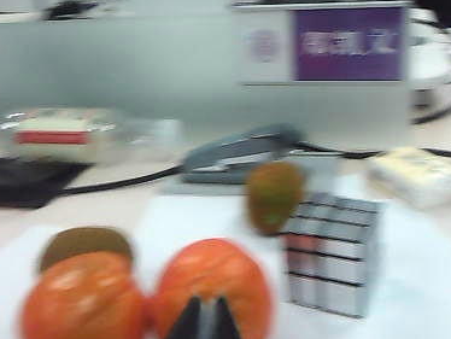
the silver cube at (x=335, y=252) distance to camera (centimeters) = 36.4
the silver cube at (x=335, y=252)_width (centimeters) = 7.3
